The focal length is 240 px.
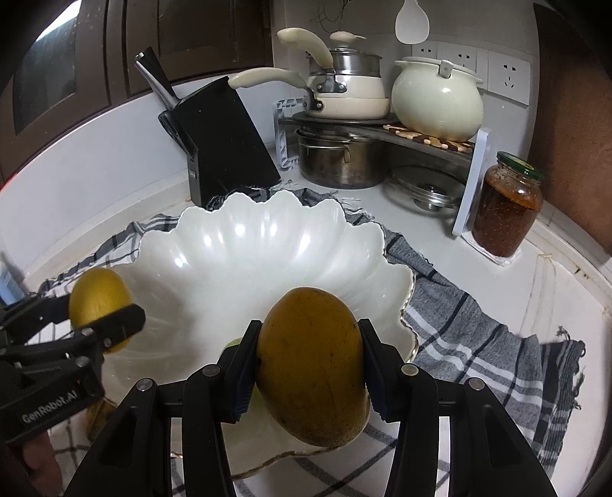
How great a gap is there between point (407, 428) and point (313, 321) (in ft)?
0.187

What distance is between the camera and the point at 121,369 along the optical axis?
0.446 ft

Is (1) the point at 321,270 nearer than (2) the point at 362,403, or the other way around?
(2) the point at 362,403

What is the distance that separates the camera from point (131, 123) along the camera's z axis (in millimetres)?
289

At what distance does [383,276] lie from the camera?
0.192 m

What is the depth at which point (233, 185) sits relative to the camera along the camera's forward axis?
0.392 m

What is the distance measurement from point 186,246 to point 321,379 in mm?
243

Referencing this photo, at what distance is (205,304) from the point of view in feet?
0.764

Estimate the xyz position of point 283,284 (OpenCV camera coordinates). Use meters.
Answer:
(-0.028, 0.023, 0.251)

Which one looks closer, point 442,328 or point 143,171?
point 442,328

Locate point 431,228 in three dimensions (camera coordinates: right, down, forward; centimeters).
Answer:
(19.4, -5.4, 33.7)

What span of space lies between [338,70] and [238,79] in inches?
6.84

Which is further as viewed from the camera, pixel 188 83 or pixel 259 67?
pixel 259 67

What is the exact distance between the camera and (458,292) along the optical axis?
0.216 meters

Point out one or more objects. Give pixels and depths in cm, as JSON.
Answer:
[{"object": "mango", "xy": [312, 367], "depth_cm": 8.2}, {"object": "counter", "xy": [497, 275], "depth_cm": 25.4}]

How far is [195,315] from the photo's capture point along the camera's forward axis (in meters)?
0.221

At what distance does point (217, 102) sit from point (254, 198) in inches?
7.02

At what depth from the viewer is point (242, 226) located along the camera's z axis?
0.911 ft
